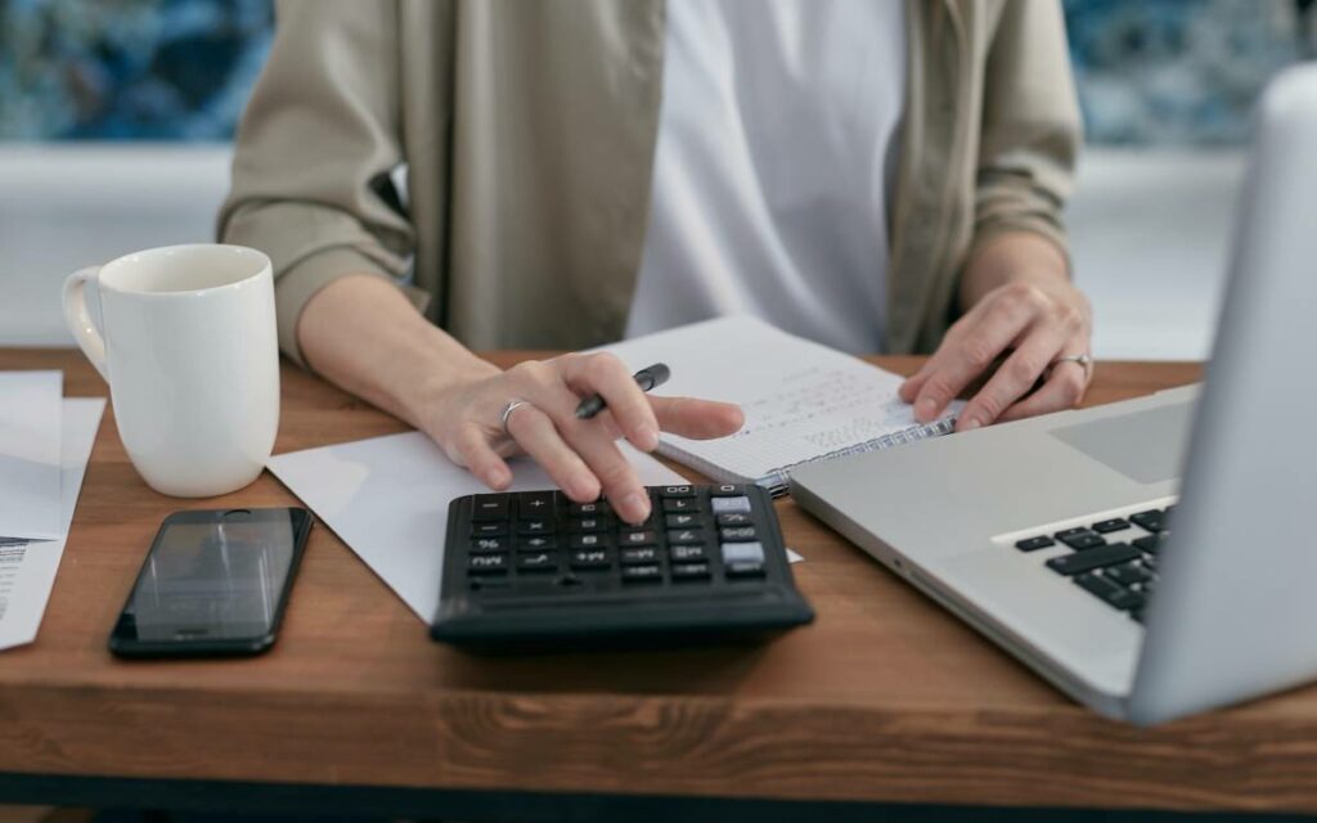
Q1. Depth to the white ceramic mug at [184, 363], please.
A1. 94.6 centimeters

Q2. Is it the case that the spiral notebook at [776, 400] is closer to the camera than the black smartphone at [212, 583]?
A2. no

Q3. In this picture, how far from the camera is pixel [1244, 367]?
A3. 69.9 centimeters

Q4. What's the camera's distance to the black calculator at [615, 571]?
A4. 85.2 centimeters

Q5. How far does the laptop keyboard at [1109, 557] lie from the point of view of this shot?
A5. 86.6 centimeters

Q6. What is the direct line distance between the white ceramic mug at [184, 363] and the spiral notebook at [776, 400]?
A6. 32.7 centimeters

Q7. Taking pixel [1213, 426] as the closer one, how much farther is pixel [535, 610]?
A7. 10.8 centimeters

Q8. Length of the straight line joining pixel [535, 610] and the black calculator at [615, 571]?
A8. 4.8 centimeters

